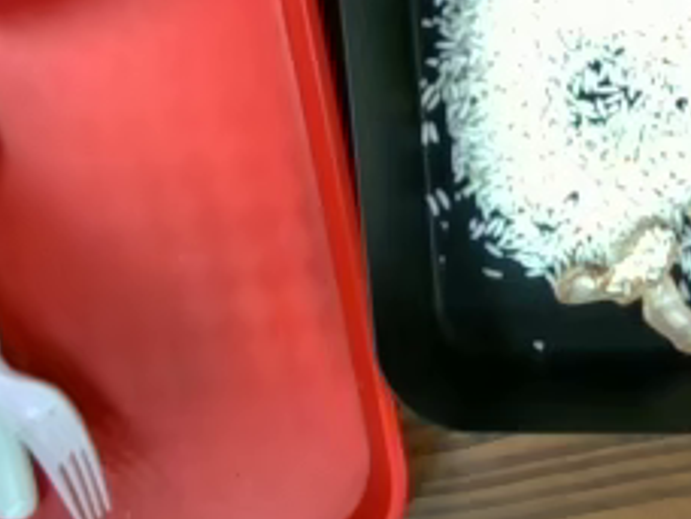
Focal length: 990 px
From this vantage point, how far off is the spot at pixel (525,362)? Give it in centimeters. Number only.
29.7
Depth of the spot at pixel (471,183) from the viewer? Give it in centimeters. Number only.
28.9
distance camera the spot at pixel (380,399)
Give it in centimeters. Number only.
30.1
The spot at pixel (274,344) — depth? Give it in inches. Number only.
12.7
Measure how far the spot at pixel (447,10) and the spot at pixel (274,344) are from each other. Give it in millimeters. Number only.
120
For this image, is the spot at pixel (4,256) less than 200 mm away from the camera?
No
